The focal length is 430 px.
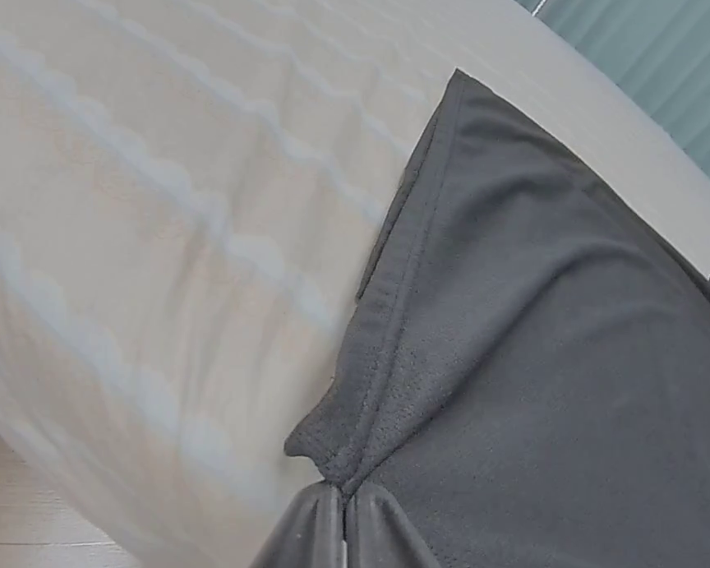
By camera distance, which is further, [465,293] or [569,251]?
[569,251]

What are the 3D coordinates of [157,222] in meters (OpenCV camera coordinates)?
(-0.083, -0.026, 0.169)

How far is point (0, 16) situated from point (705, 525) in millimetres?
552

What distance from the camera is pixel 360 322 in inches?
6.82

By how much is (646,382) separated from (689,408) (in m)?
0.061

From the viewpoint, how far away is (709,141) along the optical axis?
1.297 meters

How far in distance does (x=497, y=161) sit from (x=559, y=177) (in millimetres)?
84

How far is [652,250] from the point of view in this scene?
0.391 metres

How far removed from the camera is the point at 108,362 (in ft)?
0.466

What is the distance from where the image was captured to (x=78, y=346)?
0.463ft

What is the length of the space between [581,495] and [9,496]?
1.846 feet

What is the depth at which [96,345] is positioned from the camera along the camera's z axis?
14.2cm

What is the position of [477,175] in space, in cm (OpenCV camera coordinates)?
(8.7, -7.6, 29.0)

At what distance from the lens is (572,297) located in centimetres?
26.6

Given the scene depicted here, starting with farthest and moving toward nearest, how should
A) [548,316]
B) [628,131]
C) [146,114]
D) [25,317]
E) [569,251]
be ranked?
[628,131], [569,251], [548,316], [146,114], [25,317]

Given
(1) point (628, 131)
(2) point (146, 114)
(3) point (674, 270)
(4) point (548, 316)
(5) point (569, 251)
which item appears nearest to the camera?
(2) point (146, 114)

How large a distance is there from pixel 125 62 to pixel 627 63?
5.627ft

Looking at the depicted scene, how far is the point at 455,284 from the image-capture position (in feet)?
0.704

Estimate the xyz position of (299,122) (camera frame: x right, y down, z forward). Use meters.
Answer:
(-0.033, -0.096, 0.243)

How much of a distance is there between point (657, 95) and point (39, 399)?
1872 millimetres

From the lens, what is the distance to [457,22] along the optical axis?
1.850 ft

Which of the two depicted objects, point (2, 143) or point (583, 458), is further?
point (583, 458)

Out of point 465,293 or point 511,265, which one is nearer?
point 465,293
